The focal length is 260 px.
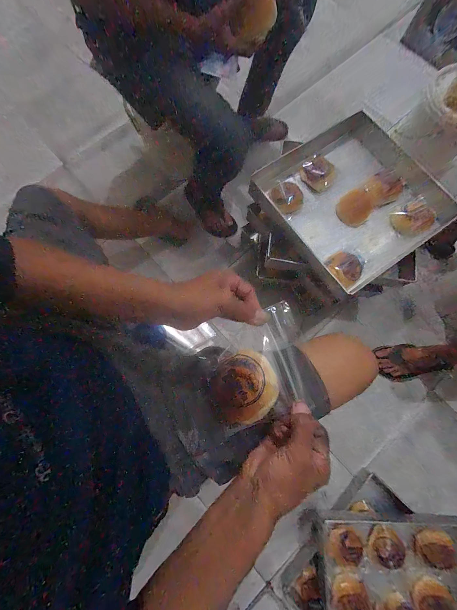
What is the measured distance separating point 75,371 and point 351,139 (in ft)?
2.971

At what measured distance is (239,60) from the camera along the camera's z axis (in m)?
0.681

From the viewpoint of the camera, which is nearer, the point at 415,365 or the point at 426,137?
the point at 415,365

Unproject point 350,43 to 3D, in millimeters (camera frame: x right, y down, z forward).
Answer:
(550, -1187, 1235)

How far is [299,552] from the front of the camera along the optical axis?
69.4cm

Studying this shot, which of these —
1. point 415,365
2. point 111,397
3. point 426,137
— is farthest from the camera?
point 426,137

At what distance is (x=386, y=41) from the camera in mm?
1237

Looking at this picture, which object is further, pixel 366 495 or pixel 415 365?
pixel 415 365

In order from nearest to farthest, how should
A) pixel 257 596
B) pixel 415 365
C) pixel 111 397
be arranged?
pixel 111 397, pixel 257 596, pixel 415 365

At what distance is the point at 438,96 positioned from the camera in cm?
90.2

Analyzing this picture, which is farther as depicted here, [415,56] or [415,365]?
[415,56]

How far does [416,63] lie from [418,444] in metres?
1.674

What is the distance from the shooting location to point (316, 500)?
0.757 metres

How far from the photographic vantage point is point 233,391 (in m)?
0.334

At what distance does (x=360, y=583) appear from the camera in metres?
0.622

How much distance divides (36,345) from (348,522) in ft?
2.863

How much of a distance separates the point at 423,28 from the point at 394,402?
1.609 metres

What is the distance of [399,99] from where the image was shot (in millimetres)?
1354

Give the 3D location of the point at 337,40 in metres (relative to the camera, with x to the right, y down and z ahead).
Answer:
(0.482, -1.184, 1.215)

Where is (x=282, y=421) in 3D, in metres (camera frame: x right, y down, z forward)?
(0.067, 0.147, 0.318)

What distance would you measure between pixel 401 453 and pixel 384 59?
1.691 meters

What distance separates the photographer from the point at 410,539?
2.203 feet

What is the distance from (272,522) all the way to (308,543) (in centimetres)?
62.9
